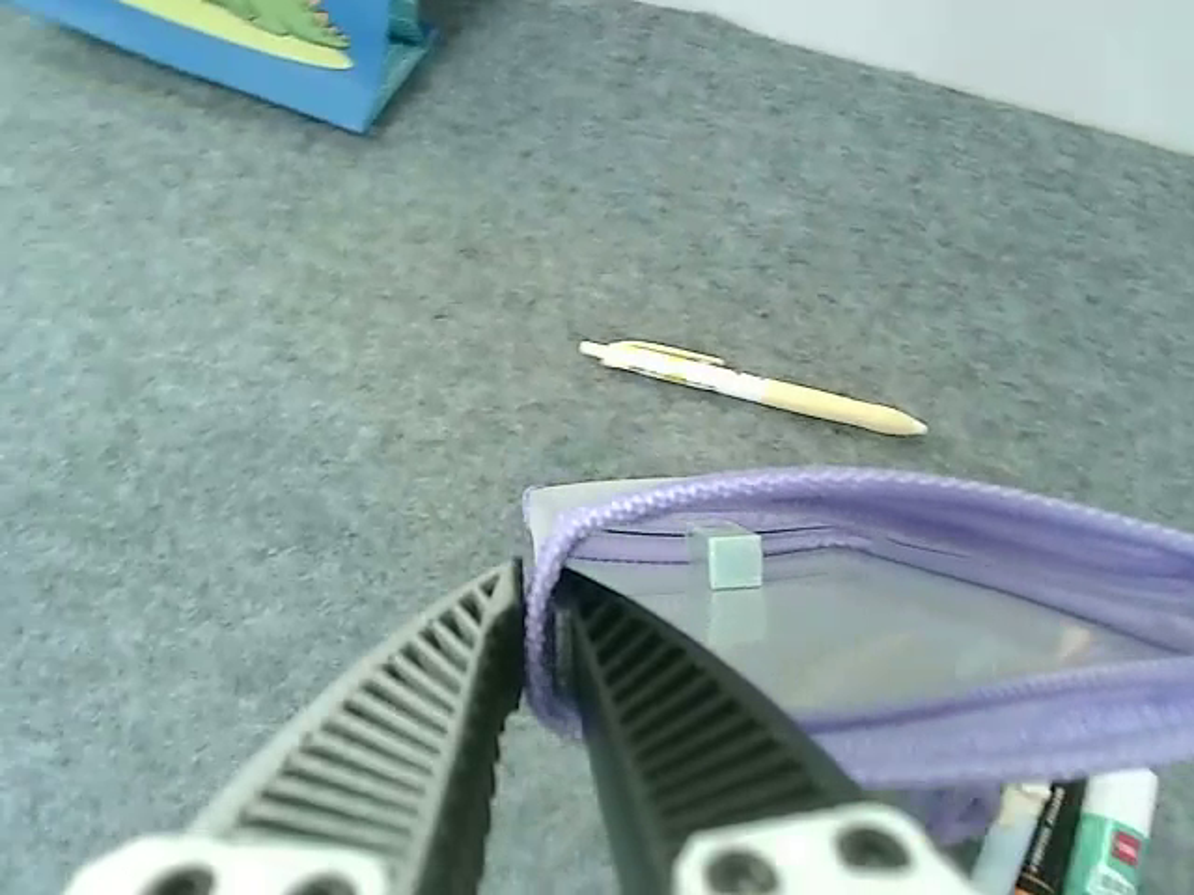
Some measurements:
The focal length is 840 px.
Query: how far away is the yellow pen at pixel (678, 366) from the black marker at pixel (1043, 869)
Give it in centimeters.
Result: around 21.7 centimeters
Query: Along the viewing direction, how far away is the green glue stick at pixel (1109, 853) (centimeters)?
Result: around 27.0 centimeters
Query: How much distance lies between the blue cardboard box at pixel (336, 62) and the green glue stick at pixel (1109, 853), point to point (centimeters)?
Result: around 42.9 centimeters
